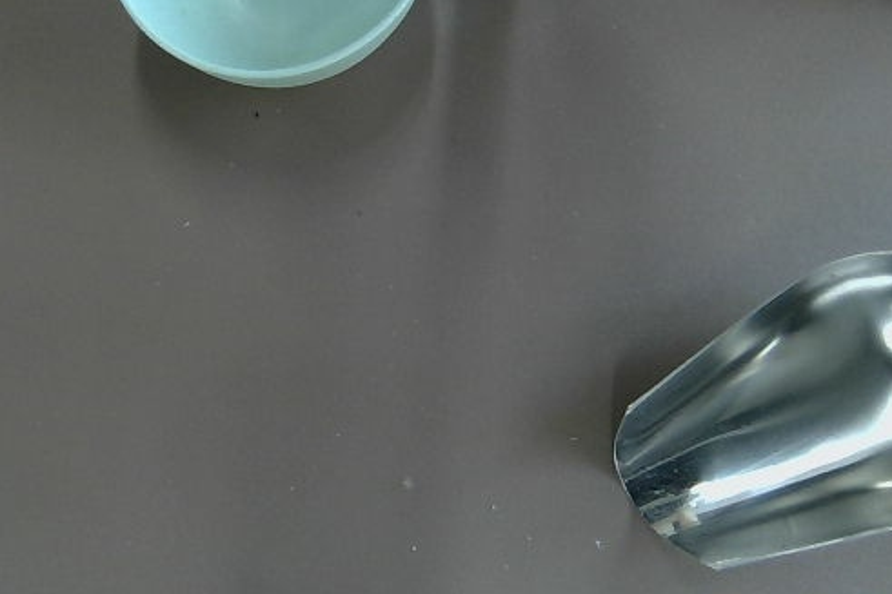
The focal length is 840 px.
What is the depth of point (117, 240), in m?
0.378
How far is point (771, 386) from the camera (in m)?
0.299
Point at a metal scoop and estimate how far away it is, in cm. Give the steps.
Position in the image: (792, 440)
Endpoints: (766, 305), (822, 543)
Size in the image = sqrt((822 - 766)^2 + (543 - 305)^2) = 244 px
Real size ≈ 9.0 cm
Distance = focal length * real size / size in the image = 840 * 9.0 / 244 = 31.0 cm
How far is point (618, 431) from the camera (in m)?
0.340
